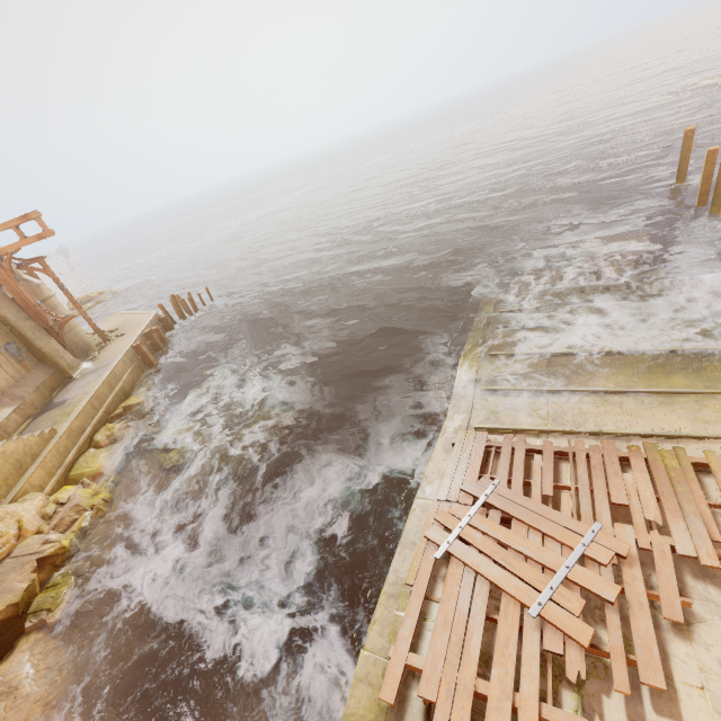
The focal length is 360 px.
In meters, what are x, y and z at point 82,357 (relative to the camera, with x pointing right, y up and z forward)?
(-14.17, 0.14, 18.39)

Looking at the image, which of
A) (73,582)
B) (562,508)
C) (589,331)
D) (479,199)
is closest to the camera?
(562,508)

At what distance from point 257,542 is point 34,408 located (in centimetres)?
1232

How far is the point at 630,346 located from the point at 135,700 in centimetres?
1342

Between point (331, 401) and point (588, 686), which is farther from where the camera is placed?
point (331, 401)

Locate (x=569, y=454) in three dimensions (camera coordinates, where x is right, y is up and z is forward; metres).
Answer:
(4.11, -1.85, 7.08)

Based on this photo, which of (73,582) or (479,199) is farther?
(479,199)

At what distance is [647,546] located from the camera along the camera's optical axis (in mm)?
5125

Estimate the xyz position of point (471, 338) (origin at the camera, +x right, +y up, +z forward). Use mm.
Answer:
(3725, 737, 12102)

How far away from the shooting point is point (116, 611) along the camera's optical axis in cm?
816

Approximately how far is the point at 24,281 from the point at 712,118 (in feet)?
152

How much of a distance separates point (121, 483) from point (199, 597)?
6043mm

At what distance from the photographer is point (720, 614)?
4.41m

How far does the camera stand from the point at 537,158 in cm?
3512

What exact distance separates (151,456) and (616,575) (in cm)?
1390

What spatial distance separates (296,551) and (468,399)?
566cm

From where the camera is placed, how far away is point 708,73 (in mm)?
43656

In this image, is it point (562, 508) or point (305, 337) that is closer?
point (562, 508)

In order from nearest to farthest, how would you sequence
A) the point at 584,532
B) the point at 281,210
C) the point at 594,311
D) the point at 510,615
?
the point at 510,615, the point at 584,532, the point at 594,311, the point at 281,210

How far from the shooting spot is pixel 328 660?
6.41 m

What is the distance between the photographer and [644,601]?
4566mm

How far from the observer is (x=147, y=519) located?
10.2 m

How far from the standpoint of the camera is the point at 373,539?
816 cm
